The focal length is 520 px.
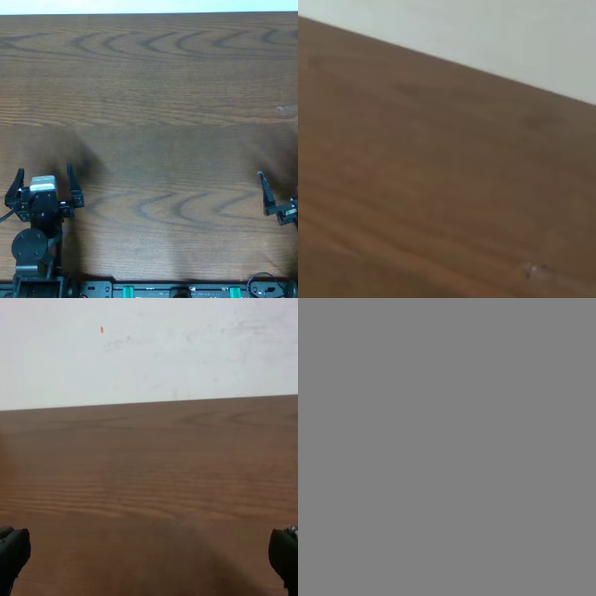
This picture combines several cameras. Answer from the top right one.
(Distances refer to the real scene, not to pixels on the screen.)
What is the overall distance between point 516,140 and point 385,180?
0.156 meters

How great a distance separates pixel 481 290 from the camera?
34.1cm

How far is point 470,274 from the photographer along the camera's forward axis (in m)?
0.350

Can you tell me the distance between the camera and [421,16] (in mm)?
614

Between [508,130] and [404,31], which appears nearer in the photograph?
[508,130]

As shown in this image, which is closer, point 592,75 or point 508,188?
point 508,188

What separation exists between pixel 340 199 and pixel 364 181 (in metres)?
0.029

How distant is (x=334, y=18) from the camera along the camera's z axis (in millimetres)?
639

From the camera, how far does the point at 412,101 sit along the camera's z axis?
52.8 cm

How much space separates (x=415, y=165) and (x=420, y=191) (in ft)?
0.111

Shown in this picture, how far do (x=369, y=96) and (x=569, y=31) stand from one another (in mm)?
240

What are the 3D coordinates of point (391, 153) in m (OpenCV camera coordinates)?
(-0.048, 0.003, 0.445)

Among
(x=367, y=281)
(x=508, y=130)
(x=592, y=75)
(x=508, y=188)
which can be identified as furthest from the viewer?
(x=592, y=75)

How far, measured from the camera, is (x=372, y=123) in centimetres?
47.5

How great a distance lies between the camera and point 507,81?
621mm

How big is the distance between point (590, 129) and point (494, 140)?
0.415ft

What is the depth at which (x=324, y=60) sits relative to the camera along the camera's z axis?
1.834ft

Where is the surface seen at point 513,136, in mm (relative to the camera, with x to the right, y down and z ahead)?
(64, -13, 516)

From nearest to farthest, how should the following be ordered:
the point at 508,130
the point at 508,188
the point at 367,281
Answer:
1. the point at 367,281
2. the point at 508,188
3. the point at 508,130

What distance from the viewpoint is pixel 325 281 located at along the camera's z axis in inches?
12.46

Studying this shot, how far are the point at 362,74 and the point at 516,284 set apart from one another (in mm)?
296

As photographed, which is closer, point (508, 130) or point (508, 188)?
point (508, 188)

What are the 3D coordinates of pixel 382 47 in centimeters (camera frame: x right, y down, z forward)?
(-7.9, -12.4, 62.2)
